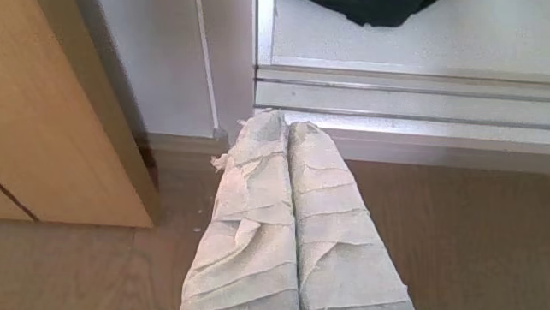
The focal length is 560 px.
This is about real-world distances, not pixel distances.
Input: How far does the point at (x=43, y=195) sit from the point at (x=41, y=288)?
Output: Roughly 0.154 meters.
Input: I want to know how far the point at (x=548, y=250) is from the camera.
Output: Its depth is about 0.760 meters.
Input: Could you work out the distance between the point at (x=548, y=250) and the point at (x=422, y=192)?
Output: About 0.175 meters.
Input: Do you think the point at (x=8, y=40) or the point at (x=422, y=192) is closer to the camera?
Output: Looks like the point at (x=8, y=40).
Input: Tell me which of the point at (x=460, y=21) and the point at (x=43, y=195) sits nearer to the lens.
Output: Closer: the point at (x=43, y=195)
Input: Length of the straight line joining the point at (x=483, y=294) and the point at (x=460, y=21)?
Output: Straight line: 0.377 meters.
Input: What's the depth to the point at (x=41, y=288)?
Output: It's about 0.695 meters away.
